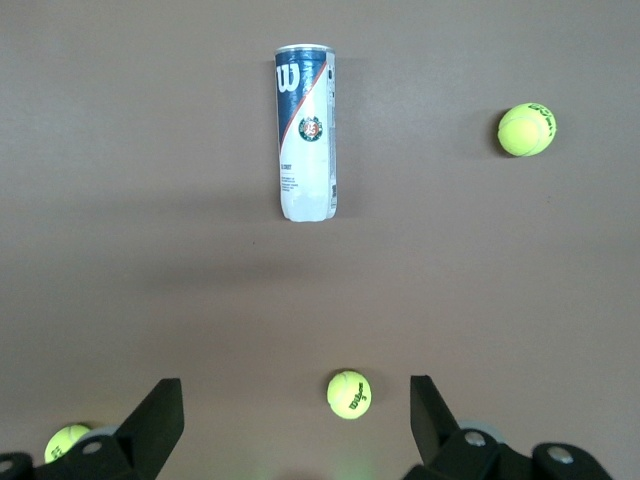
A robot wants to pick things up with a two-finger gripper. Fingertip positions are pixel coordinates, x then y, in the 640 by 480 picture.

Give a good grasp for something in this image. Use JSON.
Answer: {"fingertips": [[271, 139], [341, 137]]}

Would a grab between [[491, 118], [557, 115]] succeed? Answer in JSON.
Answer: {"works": true}

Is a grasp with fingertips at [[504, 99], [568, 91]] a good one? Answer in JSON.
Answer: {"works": false, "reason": "slips"}

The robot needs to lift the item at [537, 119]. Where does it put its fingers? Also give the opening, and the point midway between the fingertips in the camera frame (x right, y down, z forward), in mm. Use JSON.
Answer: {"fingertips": [[521, 163], [525, 95]], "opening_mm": 86, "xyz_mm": [262, -145, 501]}

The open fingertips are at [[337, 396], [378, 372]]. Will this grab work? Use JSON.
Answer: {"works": false, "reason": "finger_hits_object"}

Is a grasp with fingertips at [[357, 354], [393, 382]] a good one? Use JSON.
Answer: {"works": false, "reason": "misses"}

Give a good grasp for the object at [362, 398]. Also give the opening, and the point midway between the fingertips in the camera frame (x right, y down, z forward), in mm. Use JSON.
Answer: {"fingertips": [[320, 394], [376, 389]], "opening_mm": 87, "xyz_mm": [41, 234, 601]}

